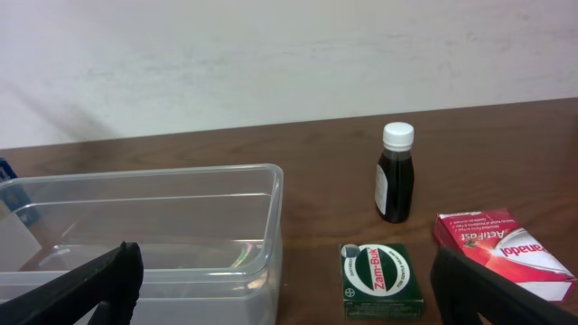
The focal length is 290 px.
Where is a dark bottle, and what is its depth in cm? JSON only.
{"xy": [395, 173], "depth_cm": 30.7}
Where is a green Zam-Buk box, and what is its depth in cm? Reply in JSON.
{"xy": [379, 280], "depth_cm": 24.8}
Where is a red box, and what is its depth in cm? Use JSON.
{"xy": [500, 253], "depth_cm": 24.8}
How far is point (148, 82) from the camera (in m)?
0.566
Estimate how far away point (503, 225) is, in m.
0.274
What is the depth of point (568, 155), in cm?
41.4
